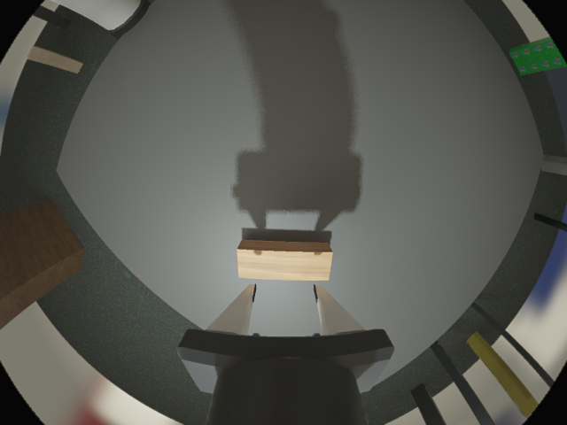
the block seen at <284, 260> z distance from camera (millimeters):
209
the surface at <434, 212> z distance from camera (millimeters):
228
the surface at <499, 199> z distance from camera (millimeters):
223
the surface at <185, 94> z distance from camera (millimeters):
191
the surface at <386, 39> z distance from camera (millimeters):
171
the surface at <348, 15> z distance from camera (millimeters):
163
the surface at <220, 123> depth value (millimeters):
201
